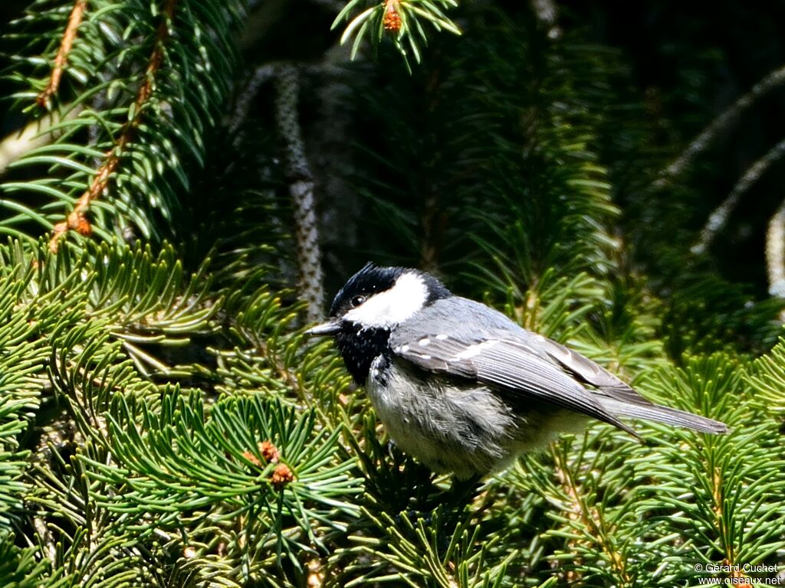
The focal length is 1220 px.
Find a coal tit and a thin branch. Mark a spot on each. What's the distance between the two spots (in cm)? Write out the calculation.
Coal tit: pixel (469, 373), depth ≈ 29.9 cm
Thin branch: pixel (301, 191), depth ≈ 31.3 cm
Gap across the image ≈ 6.2 cm
Depth gap = 31.3 - 29.9 = 1.4 cm
Total distance = √(gap across the image² + depth gap²) = √(6.2² + 1.4²) = 6.4 cm
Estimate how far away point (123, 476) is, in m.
0.229
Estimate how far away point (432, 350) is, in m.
0.302
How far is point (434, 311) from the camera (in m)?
0.314
